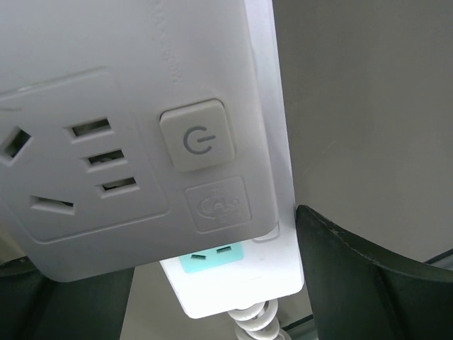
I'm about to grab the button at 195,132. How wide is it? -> 1.5 cm
